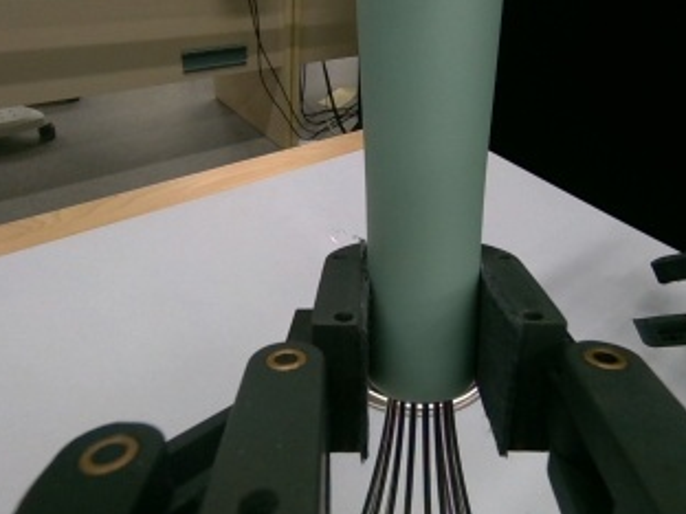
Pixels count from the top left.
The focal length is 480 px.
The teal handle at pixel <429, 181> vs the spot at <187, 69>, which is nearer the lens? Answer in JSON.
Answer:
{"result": "teal handle at pixel <429, 181>"}
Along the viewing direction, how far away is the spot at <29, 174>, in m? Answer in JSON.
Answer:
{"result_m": 1.560}
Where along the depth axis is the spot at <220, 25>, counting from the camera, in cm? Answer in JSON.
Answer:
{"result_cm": 141.9}
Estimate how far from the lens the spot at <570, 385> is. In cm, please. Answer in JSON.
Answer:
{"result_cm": 6.6}
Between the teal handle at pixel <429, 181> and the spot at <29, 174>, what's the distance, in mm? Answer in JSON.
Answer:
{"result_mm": 1811}
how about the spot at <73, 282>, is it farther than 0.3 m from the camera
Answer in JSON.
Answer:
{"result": true}
